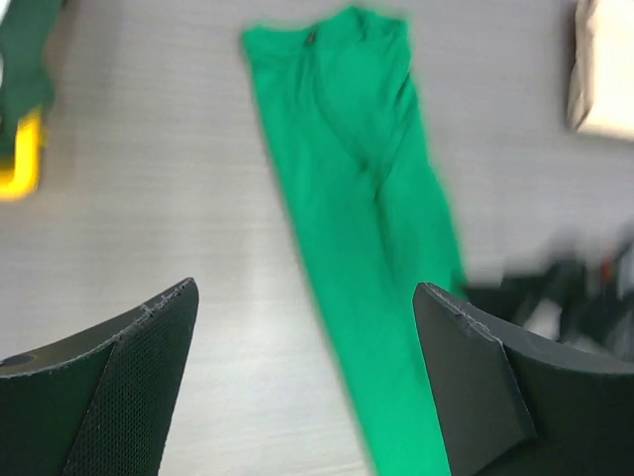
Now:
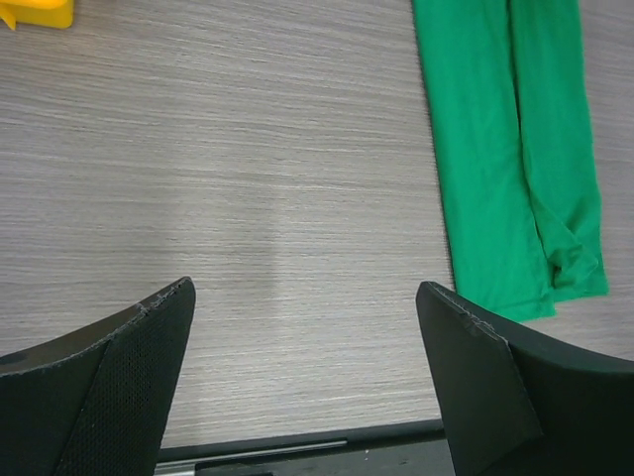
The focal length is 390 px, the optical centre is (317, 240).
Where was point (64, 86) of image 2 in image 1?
[34, 242]
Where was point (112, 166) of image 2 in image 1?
[75, 303]
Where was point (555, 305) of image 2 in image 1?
hidden
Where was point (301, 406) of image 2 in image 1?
out of view
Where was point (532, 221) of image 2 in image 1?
hidden
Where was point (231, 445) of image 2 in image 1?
out of view
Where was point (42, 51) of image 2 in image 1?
[15, 215]
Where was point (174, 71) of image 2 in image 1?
[125, 219]
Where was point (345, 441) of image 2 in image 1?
out of view
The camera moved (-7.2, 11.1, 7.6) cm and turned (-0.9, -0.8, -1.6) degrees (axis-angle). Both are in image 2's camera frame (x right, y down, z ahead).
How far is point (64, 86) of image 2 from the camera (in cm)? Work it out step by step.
In image 1: (34, 242)
Lens distortion: small
With the camera's turn undone = (34, 242) rotated by (0.9, 0.8, 1.6) degrees = (42, 228)
Disparity in y = 228 − 86 = 142 px
Pixels from centre = 228 − 240 = -12 px
Depth = (focal length × move down − pixels from centre × move ahead) / disparity = (390 × 11.1 − (-12) × 7.6) / 142 = (4329 − (-91.2)) / 142 = 4420.2 / 142 = 31.1 cm
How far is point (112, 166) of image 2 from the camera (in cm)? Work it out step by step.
In image 1: (75, 303)
Lens distortion: small
With the camera's turn undone = (75, 303) rotated by (0.9, 0.8, 1.6) degrees = (81, 290)
Disparity in y = 290 − 166 = 124 px
Pixels from centre = 290 − 240 = 50 px
Depth = (focal length × move down − pixels from centre × move ahead) / disparity = (390 × 11.1 − 50 × 7.6) / 124 = (4329 − 380) / 124 = 3949 / 124 = 31.8 cm
